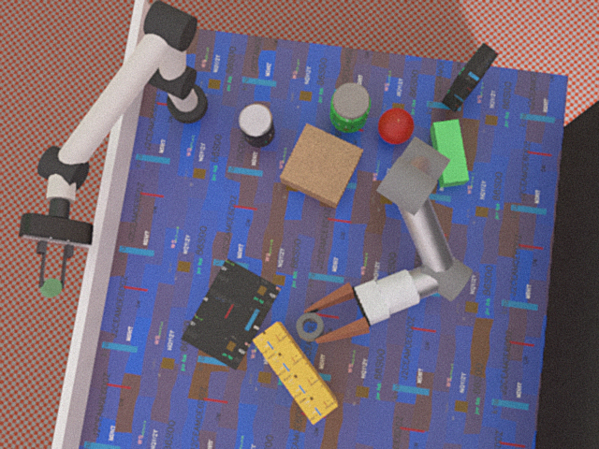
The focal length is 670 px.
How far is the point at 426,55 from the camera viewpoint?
7.979 feet

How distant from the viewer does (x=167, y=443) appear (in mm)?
1487

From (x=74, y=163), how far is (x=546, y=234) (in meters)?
1.048

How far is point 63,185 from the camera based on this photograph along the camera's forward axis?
1361 mm

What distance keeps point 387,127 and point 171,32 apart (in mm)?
527

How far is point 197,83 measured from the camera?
1.605 m

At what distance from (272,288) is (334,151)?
34.1cm

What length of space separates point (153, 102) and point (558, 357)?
1228mm

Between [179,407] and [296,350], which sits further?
[179,407]

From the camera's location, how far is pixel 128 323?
5.008 ft

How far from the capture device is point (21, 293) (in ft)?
7.664

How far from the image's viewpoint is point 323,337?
1360 millimetres

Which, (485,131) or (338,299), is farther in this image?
(485,131)

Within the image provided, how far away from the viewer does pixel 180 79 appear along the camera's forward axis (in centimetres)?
137.4

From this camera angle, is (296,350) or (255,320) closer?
(296,350)

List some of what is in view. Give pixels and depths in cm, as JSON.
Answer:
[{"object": "box", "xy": [321, 166], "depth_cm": 150.8}, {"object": "cylinder", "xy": [51, 287], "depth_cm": 131.3}, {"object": "block", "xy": [453, 150], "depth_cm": 151.8}]

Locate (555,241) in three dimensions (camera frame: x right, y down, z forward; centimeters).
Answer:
(73.0, 4.9, 191.4)

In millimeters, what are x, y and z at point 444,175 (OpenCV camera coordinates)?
(325, -111, 1510)
